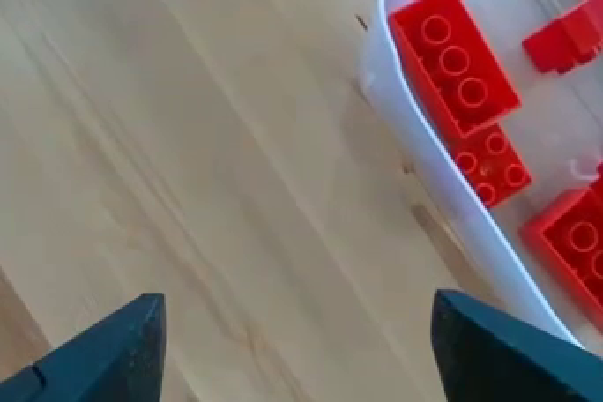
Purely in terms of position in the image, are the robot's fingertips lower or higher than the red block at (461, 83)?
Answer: lower
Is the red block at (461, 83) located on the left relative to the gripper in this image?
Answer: no
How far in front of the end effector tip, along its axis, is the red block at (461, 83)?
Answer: around 16.1 cm
